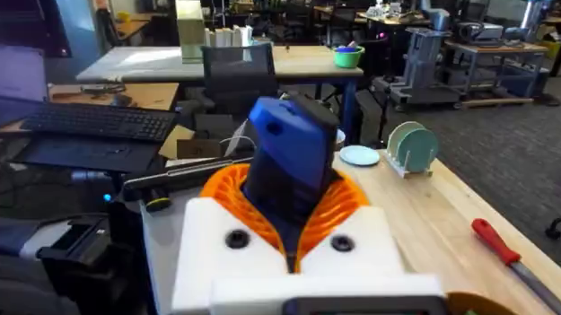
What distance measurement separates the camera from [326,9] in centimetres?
478.3

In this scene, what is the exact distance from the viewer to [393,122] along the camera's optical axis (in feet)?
11.62

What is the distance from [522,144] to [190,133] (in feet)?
10.70

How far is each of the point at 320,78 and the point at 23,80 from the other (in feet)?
5.59

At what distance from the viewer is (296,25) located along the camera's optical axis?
5004 millimetres

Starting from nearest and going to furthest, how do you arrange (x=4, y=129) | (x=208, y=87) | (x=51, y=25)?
(x=4, y=129), (x=51, y=25), (x=208, y=87)

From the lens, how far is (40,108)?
1.10m

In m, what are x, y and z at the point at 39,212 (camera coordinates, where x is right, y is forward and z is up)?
(-1.480, 2.042, -0.336)

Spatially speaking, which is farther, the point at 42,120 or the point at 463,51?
the point at 463,51

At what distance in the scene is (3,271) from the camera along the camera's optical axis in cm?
37.0

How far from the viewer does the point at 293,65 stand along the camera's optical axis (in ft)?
8.10

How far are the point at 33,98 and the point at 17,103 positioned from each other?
0.06 meters

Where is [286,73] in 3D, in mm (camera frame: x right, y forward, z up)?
(45, 2310, 597)

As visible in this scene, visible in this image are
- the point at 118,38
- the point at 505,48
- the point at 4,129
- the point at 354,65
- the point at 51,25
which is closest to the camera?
the point at 4,129

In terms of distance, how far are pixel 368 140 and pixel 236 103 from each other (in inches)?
56.35

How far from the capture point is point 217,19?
4.45 m

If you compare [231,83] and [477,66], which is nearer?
[231,83]

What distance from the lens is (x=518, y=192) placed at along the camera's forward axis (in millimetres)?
2419

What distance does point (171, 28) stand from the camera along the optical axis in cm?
468.7

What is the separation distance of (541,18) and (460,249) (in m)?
4.94

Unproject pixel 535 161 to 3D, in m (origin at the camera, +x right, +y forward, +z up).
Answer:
(2.231, 2.824, -0.039)

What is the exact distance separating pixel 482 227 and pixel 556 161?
118.06 inches

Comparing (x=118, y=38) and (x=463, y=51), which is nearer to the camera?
(x=118, y=38)
